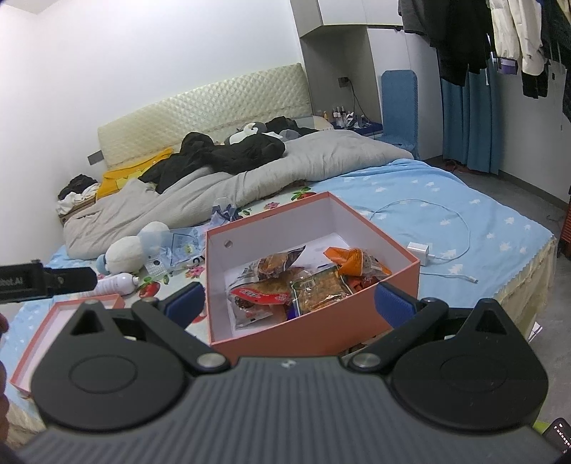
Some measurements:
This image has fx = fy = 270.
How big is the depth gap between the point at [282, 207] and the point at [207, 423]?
Approximately 57.1cm
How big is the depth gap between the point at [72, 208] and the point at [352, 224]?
Approximately 100.0cm
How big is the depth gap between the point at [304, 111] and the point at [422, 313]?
Approximately 199.1cm
